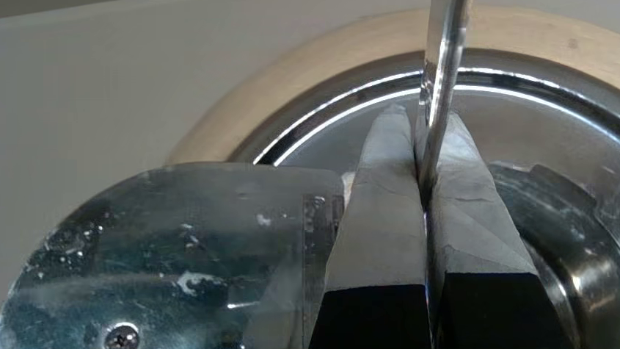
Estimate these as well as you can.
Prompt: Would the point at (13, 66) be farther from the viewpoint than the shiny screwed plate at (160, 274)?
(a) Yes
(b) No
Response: a

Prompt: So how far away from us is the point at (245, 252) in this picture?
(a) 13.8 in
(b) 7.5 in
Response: b

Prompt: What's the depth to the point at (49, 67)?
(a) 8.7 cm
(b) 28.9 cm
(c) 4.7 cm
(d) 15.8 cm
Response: b

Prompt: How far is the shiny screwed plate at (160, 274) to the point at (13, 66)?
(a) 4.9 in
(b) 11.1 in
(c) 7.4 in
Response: c

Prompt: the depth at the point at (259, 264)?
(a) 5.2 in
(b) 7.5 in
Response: b

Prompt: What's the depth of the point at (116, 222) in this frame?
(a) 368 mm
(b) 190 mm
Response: b

